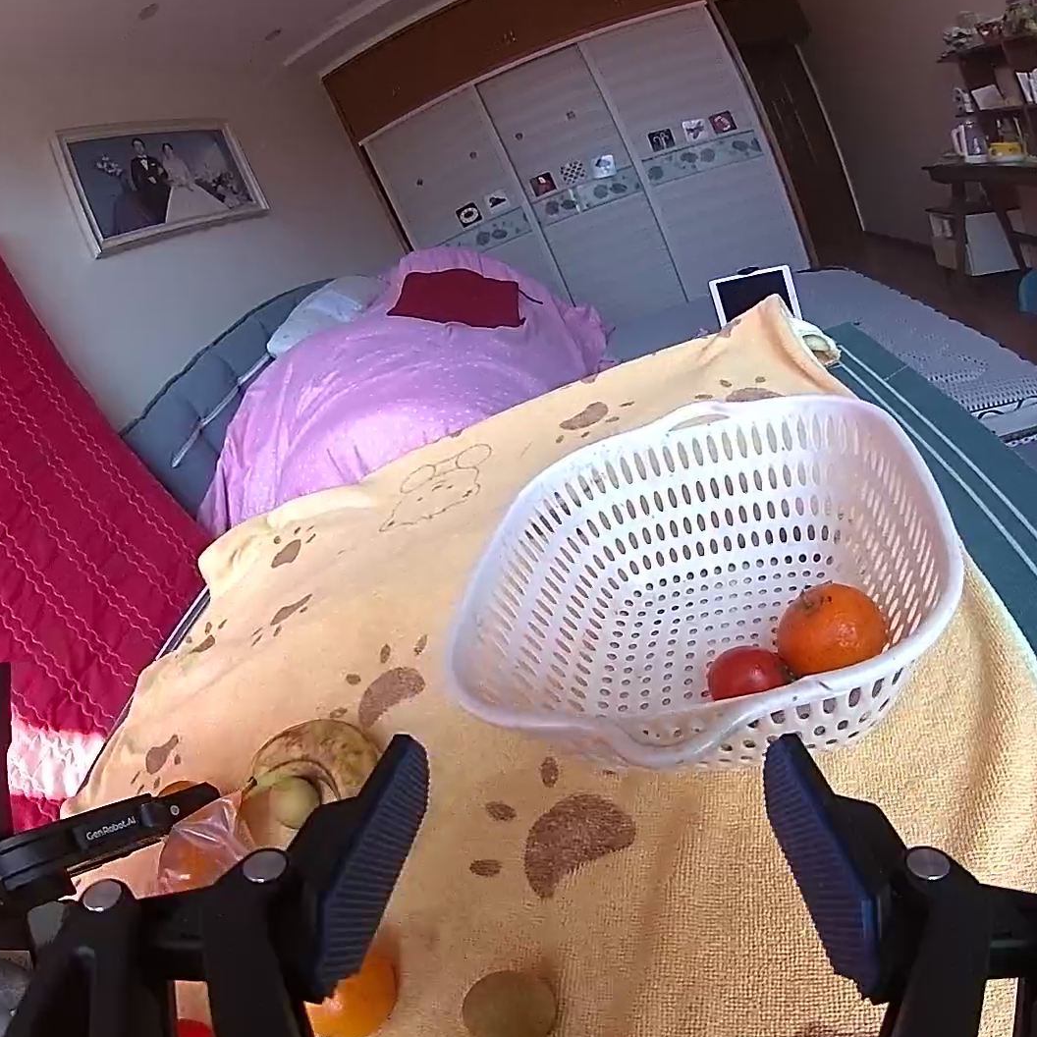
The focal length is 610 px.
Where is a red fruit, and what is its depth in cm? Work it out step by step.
Position in the image: (744, 673)
Edges: (706, 678), (785, 663)
Size in the image = sqrt((785 - 706)^2 + (678 - 663)^2) = 80 px
Actual size ≈ 2.9 cm
Depth = focal length * actual size / size in the image = 610 * 2.9 / 80 = 22.1 cm
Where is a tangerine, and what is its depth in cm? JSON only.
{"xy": [834, 627], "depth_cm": 19.3}
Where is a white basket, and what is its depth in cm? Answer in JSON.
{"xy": [647, 538], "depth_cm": 29.6}
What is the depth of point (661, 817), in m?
0.202
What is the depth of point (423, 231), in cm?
330.6
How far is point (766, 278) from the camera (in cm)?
128.1
